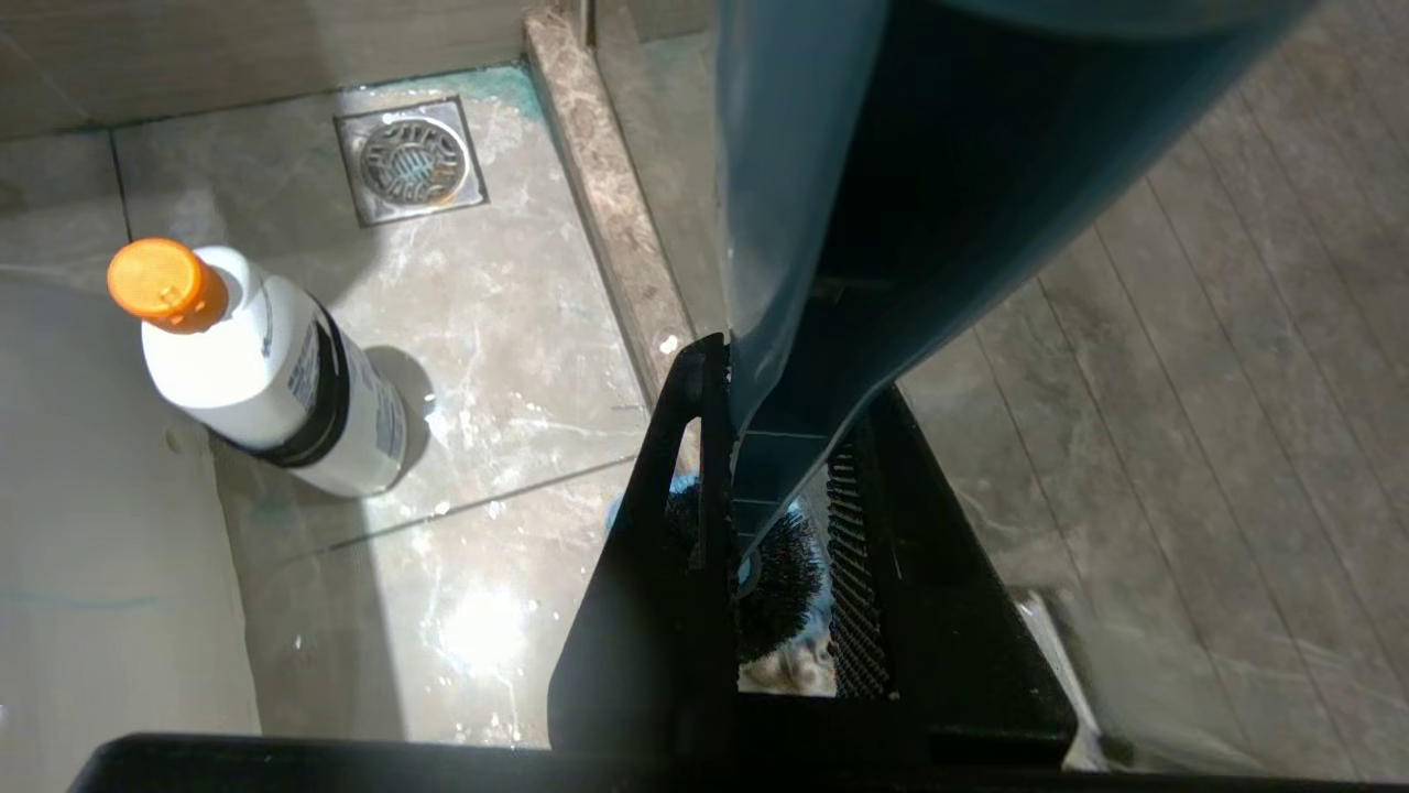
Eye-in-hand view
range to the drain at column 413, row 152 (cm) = 50.5
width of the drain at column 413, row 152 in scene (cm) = 7.2
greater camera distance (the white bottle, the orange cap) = white bottle
